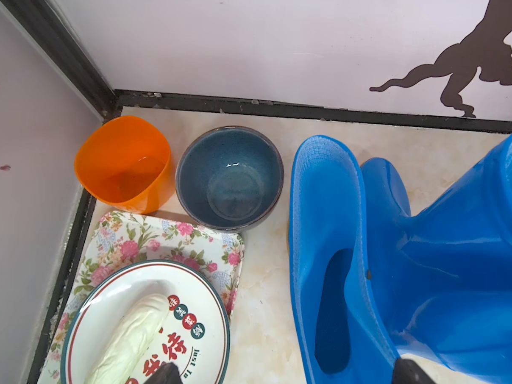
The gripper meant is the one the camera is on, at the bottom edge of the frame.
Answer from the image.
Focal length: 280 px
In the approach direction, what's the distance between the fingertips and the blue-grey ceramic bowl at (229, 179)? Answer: 33.4cm
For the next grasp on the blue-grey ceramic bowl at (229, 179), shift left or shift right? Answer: left
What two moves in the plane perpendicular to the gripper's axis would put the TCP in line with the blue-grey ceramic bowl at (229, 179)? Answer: left: 7.7cm, down: 4.9cm
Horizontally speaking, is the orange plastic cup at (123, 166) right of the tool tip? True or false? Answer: false
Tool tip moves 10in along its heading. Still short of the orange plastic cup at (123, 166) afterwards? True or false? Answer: true
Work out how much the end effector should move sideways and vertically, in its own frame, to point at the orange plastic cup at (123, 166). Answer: left: 23.0cm, down: 3.3cm
